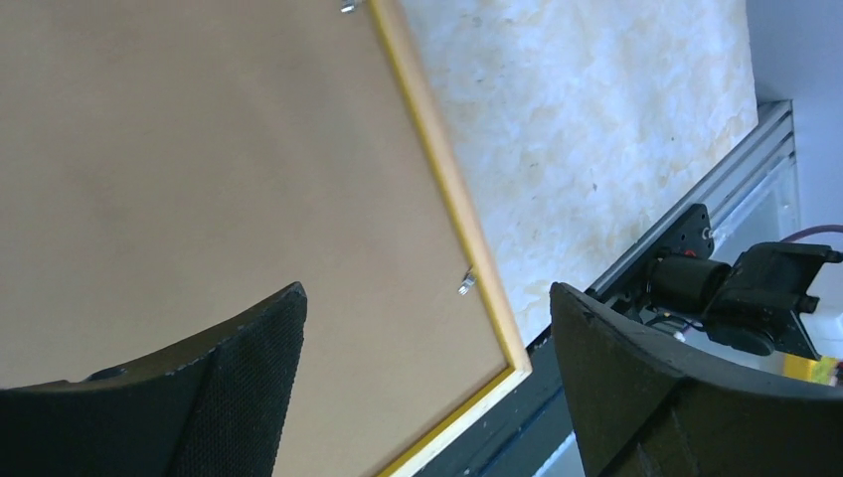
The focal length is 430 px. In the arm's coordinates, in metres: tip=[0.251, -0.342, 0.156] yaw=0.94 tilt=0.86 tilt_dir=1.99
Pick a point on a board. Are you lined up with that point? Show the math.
Board: pixel (230, 166)
Where the gripper would land if lowered vertically: (315, 240)
Gap right in the image ≈ -0.047 m
Gap up in the image ≈ 0.045 m
Image right, in the arm's axes = (cos(yaw), sin(yaw)) = (cos(0.94), sin(0.94)) = (0.590, 0.808)
Image up, in the arm's axes = (-sin(yaw), cos(yaw)) = (-0.808, 0.590)
Move = gap right × image right + gap up × image up = -0.047 × (0.590, 0.808) + 0.045 × (-0.808, 0.590) = (-0.064, -0.011) m
New position = tip + move = (0.251, -0.342) + (-0.064, -0.011) = (0.187, -0.353) m
Distance to move = √((-0.064)² + (-0.011)²) = 0.065 m
Lined up (within 0.02 m)? 0.065 ≥ 0.02, so no
